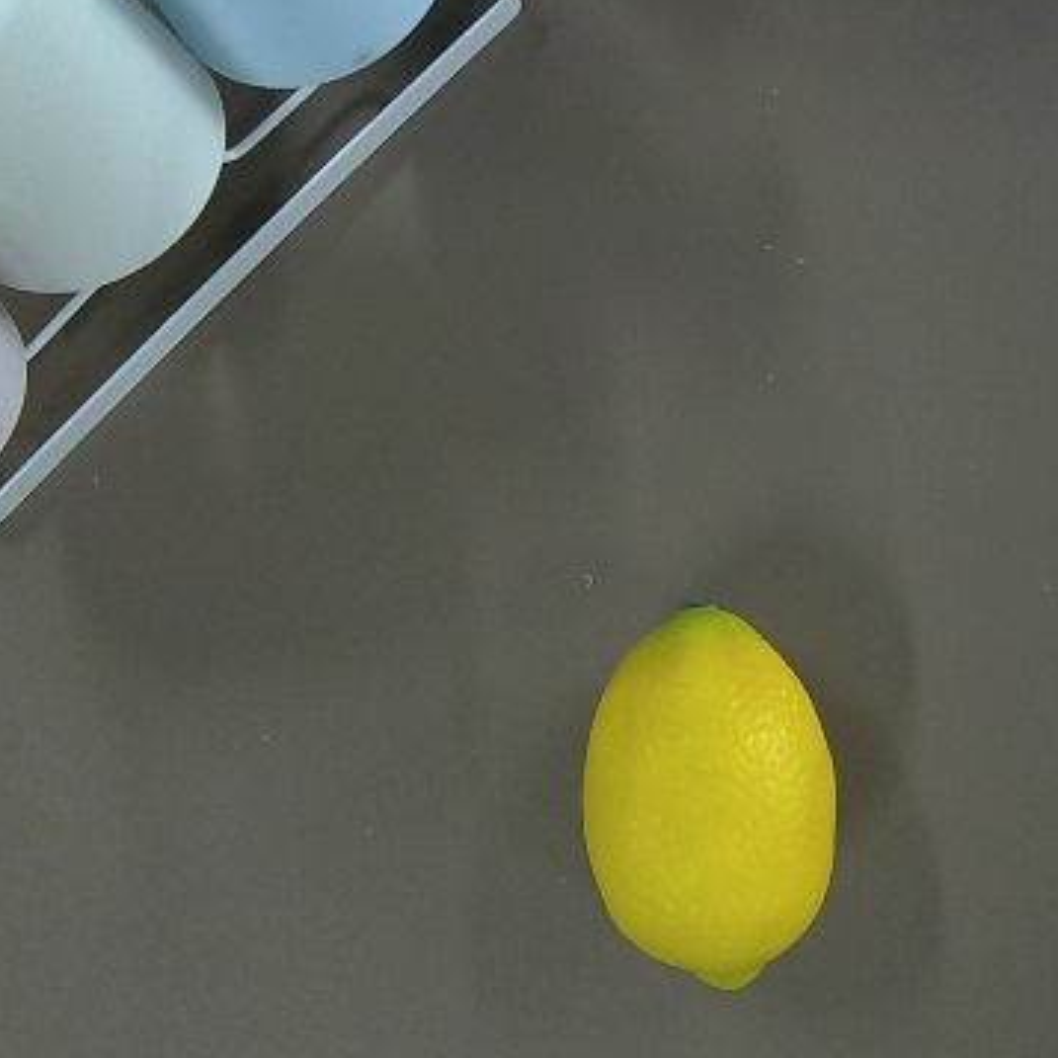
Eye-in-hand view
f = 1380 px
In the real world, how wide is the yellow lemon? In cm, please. 6.4cm
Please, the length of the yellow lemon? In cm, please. 9.3cm
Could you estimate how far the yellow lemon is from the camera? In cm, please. 33.1cm
